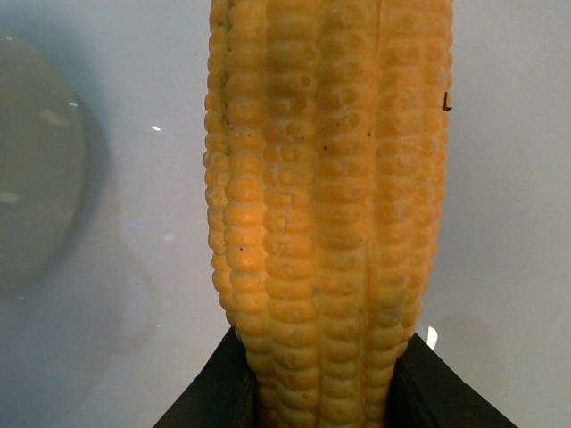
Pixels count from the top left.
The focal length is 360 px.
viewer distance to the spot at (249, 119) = 6.5 cm
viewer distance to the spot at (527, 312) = 22.1 cm
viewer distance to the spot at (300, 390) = 6.7 cm
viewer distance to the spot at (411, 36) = 6.2 cm
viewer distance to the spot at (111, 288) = 30.2 cm
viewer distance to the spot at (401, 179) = 6.3 cm
